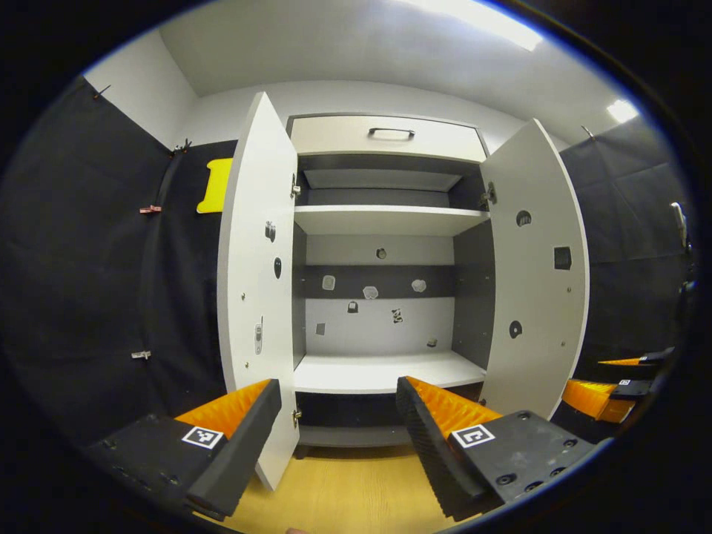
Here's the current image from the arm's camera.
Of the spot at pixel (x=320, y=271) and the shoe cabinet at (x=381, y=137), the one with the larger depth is the spot at pixel (x=320, y=271).
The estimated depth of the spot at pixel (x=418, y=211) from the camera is 520 millimeters.
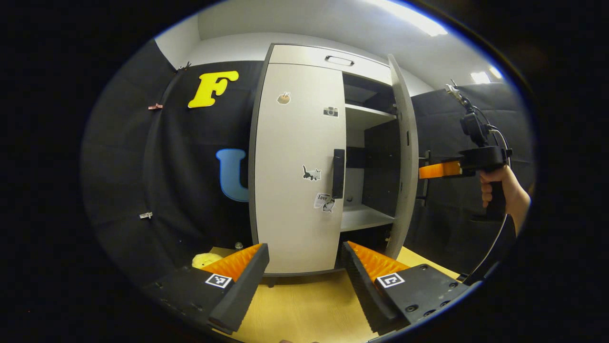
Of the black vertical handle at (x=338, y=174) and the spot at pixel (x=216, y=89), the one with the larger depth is the spot at pixel (x=216, y=89).
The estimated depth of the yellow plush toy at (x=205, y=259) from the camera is 476 millimeters.
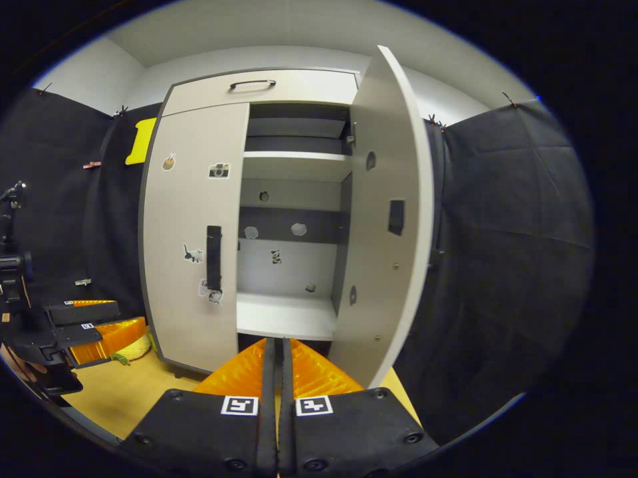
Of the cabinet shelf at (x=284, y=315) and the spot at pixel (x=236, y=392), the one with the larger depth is the cabinet shelf at (x=284, y=315).
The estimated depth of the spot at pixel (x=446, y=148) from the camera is 856 millimeters.
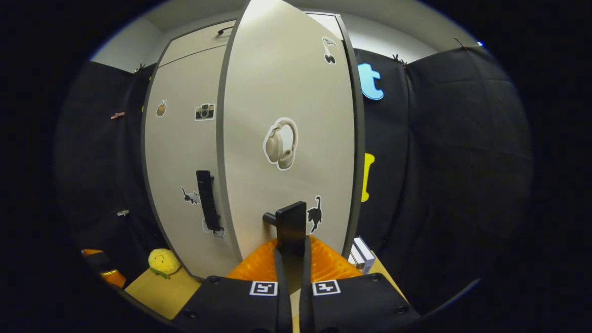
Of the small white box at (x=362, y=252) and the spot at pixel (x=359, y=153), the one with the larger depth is the small white box at (x=362, y=252).
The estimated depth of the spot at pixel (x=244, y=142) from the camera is 133 millimeters.
